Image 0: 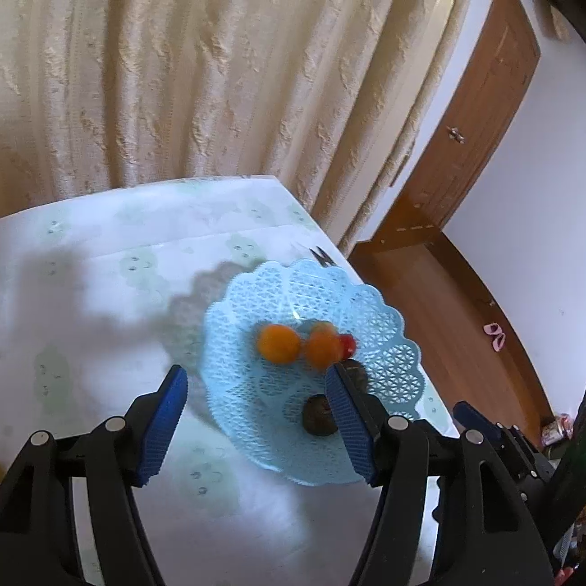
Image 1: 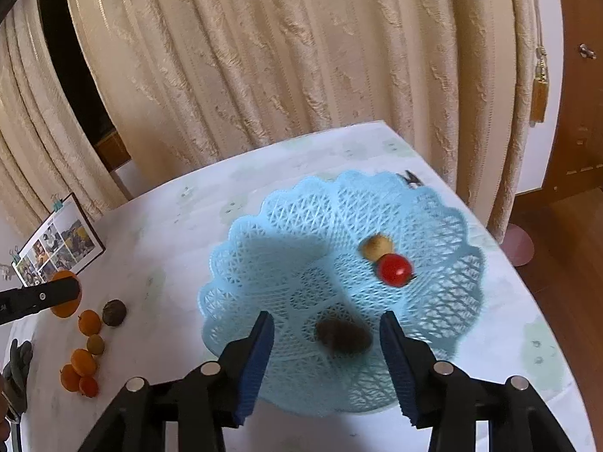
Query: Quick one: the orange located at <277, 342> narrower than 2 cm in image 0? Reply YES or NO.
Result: NO
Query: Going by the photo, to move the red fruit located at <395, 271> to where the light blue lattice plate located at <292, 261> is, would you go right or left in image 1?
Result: Left
